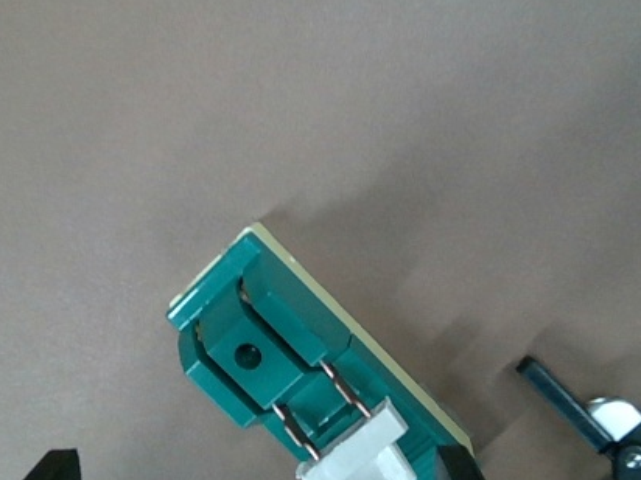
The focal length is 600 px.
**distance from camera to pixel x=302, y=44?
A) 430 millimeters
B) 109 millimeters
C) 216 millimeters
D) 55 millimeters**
C)

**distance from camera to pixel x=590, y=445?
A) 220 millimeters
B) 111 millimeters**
A)

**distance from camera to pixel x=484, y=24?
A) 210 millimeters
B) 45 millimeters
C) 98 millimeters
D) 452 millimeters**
A)

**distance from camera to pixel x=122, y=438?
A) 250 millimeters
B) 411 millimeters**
A)

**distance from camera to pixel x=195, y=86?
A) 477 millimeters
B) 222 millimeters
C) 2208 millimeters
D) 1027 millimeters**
B)

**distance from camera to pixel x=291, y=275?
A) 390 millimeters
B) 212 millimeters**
B)

